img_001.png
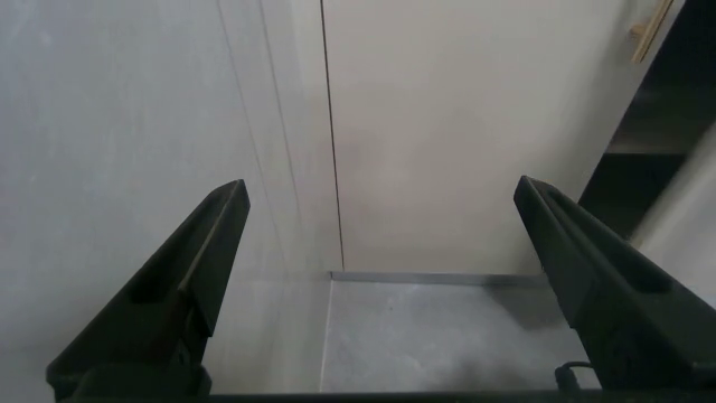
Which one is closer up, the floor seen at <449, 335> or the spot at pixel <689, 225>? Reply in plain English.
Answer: The nearer one is the spot at pixel <689, 225>.
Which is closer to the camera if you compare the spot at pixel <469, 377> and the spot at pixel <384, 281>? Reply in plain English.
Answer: The closer one is the spot at pixel <469, 377>.
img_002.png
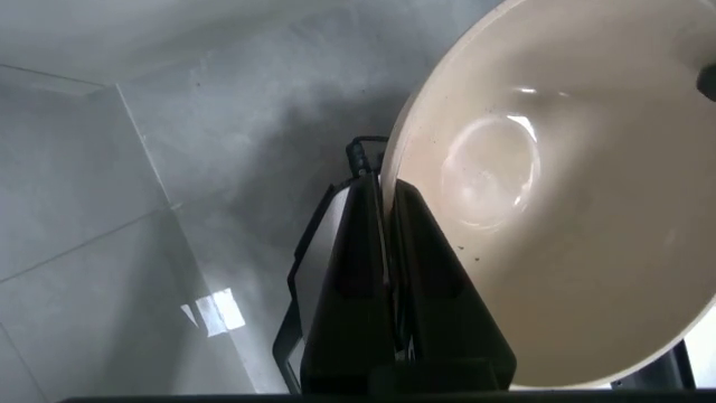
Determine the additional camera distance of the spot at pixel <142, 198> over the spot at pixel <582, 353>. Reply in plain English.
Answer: 453 mm behind.
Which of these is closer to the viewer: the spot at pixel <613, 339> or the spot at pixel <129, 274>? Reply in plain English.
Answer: The spot at pixel <613, 339> is nearer the lens.
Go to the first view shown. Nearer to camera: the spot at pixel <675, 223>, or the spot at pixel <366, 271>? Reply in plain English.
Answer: Looks like the spot at pixel <675, 223>.
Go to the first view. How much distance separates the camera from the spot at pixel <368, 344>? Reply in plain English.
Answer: Close to 715 mm.
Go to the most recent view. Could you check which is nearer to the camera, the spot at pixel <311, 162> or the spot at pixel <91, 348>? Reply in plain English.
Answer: The spot at pixel <91, 348>, I think.
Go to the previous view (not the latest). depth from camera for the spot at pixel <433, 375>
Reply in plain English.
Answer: The depth is 675 mm.
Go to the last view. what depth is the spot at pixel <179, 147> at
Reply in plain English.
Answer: Its depth is about 643 mm.
